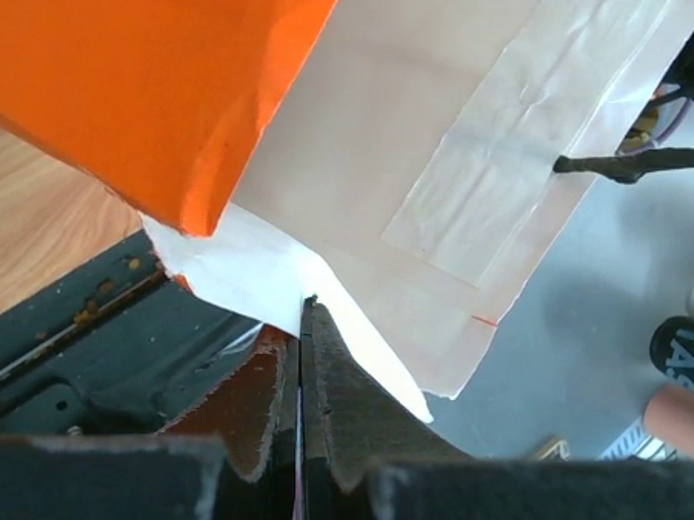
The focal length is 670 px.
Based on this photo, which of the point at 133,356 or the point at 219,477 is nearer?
the point at 219,477

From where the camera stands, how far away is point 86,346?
38.3 centimetres

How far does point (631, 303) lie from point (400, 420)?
674mm

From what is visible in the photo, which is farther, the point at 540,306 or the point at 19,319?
the point at 540,306

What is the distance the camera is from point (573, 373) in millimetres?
672

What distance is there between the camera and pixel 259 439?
0.238ft

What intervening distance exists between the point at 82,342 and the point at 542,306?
1.327 feet

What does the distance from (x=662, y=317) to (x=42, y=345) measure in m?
0.625

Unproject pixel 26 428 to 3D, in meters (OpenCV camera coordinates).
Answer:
(-0.183, 0.096, 0.371)

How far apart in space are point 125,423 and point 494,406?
1.131ft

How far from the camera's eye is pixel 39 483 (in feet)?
0.104

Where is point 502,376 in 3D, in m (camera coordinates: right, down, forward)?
(0.138, 0.104, 0.611)

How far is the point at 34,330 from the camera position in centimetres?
38.1

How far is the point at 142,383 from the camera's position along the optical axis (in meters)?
0.406

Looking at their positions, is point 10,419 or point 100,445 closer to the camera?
point 100,445

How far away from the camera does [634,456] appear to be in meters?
0.782

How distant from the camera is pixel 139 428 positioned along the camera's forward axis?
16.13 inches
